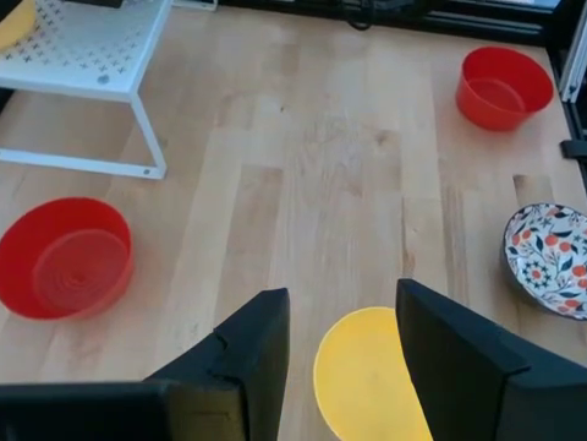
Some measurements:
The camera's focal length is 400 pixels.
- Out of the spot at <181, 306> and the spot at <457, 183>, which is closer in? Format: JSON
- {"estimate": "spot at <181, 306>"}
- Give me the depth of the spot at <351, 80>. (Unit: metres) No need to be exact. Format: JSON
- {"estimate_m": 0.54}
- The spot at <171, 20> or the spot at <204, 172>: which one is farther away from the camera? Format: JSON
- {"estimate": "spot at <171, 20>"}
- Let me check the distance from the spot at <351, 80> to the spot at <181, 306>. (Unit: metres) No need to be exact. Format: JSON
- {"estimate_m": 0.37}
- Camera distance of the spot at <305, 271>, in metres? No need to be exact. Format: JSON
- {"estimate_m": 0.41}
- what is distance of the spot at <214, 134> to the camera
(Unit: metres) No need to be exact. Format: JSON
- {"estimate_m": 0.49}
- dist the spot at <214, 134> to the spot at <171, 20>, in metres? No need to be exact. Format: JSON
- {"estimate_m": 0.22}
